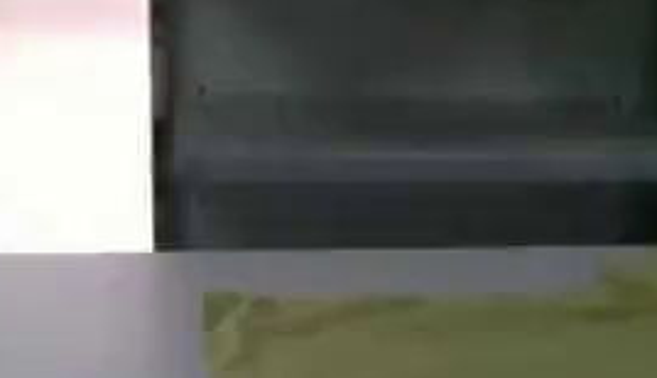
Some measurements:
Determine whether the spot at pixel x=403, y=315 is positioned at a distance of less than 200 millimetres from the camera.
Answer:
no
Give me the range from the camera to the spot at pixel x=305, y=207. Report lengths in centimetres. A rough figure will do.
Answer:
148 centimetres
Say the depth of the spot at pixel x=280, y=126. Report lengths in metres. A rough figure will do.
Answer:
1.25 metres
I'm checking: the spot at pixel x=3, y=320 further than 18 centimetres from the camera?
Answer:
yes
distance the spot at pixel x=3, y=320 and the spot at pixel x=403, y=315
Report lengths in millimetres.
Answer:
229 millimetres
